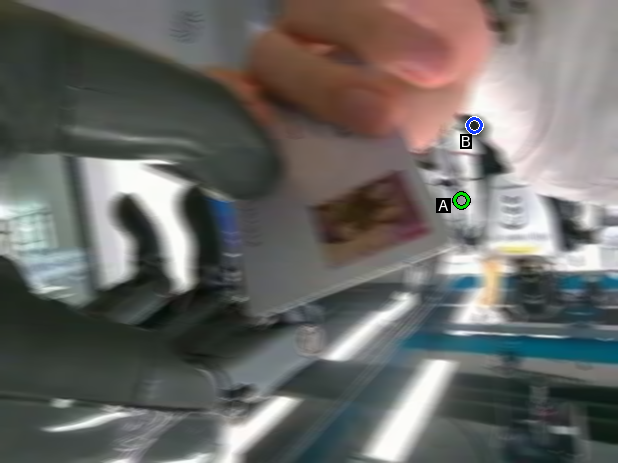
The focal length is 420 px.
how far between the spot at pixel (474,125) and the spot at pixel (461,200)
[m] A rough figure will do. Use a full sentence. The distance of the spot at pixel (474,125) from the spot at pixel (461,200) is about 0.3 meters.
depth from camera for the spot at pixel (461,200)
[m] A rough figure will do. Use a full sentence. In this image, the depth of the spot at pixel (461,200) is roughly 2.0 meters.
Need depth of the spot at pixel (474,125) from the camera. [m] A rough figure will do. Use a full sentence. The camera's distance to the spot at pixel (474,125) comes out to 1.8 meters.
